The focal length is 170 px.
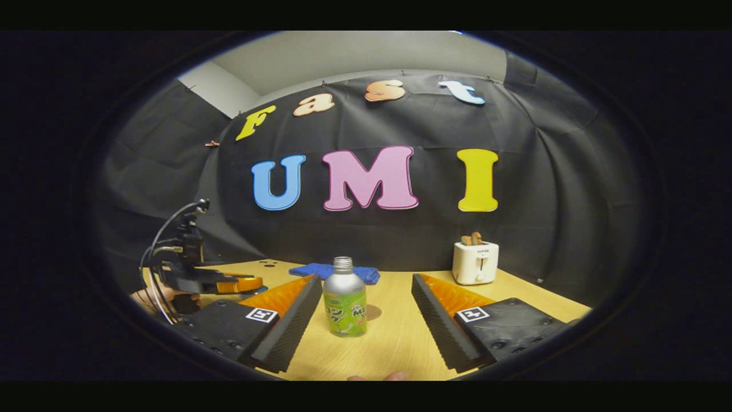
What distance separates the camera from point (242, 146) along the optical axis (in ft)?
2.082

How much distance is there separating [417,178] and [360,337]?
0.594 m

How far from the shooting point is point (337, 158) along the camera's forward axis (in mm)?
656

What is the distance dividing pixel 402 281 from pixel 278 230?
605mm

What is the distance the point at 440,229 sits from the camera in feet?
2.043

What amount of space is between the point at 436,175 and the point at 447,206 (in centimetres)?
14.1

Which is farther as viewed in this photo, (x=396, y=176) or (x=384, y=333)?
(x=396, y=176)

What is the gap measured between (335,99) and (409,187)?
0.624 metres

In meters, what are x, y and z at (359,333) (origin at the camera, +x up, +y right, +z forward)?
(-0.239, -0.013, 0.251)

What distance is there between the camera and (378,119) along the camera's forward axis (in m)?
0.613

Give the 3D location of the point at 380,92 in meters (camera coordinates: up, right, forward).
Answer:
(0.700, 0.068, 0.597)

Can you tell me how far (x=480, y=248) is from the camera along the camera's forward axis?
1.480 ft

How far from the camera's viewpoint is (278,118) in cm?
66.2

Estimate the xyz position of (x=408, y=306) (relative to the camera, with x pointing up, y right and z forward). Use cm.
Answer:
(-25.2, 10.6, 37.8)

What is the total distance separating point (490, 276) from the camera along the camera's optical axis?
432mm

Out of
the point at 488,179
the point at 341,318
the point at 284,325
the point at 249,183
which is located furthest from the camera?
the point at 249,183

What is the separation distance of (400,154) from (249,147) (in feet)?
2.461

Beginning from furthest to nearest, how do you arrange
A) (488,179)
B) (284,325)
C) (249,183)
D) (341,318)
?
(249,183)
(488,179)
(341,318)
(284,325)

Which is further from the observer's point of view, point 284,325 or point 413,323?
point 413,323

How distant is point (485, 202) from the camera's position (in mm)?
557

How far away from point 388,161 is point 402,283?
51.0 centimetres

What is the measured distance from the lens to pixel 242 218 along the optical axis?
719 mm

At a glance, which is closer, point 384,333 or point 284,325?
point 284,325
